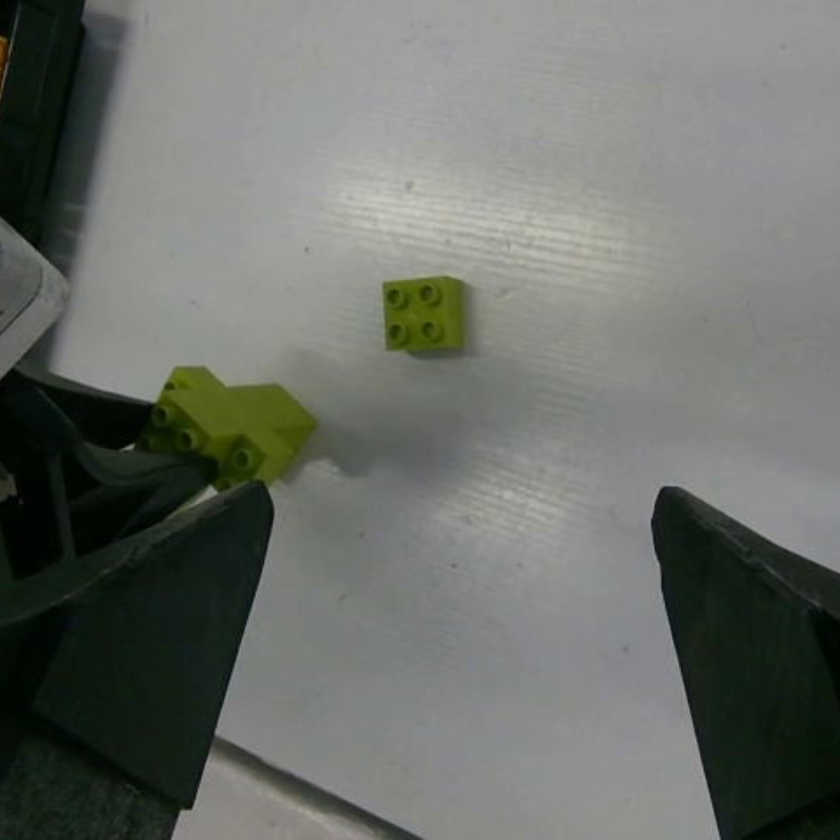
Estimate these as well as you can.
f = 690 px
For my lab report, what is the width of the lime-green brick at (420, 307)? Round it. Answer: 3 centimetres.
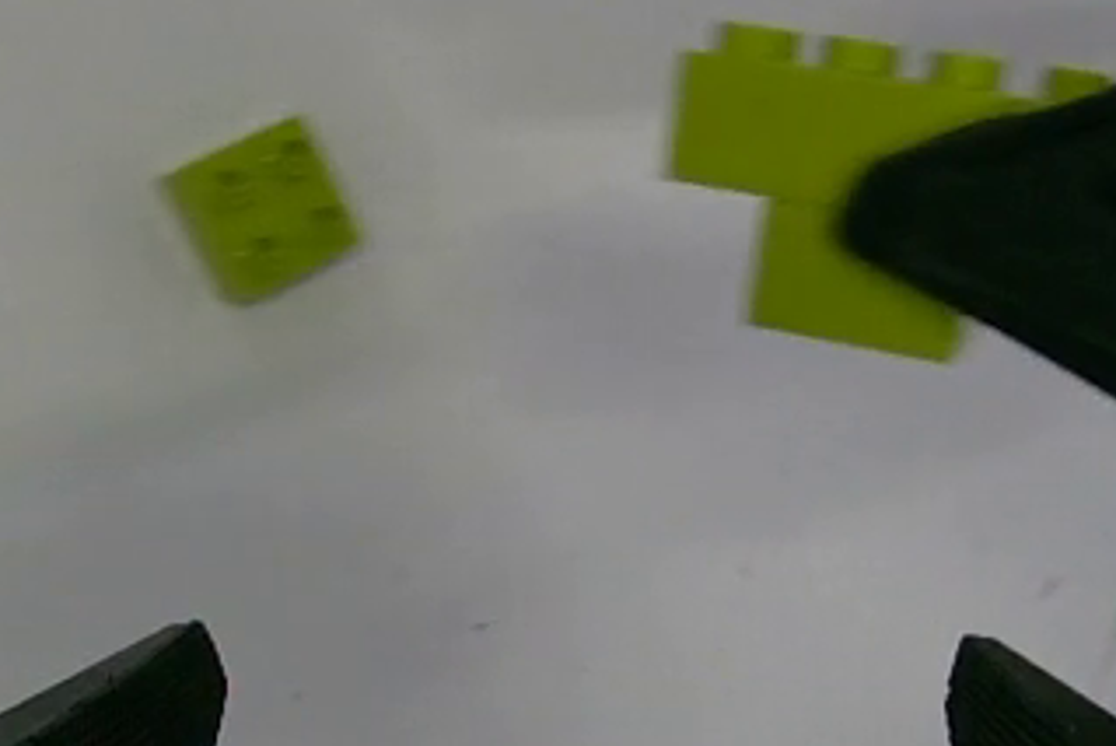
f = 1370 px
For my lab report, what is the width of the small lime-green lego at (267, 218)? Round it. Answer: 3 centimetres.
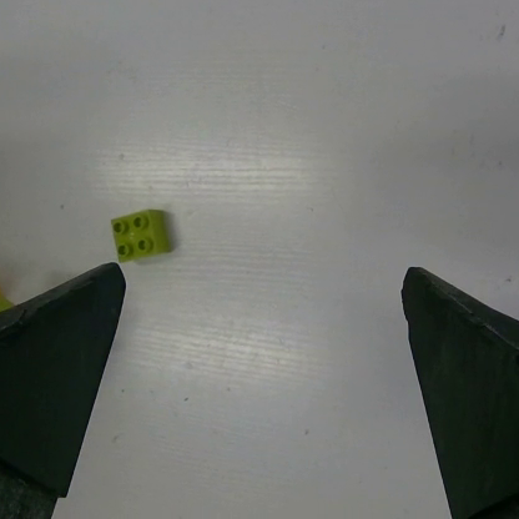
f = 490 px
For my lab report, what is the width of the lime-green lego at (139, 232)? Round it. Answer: 4 centimetres.
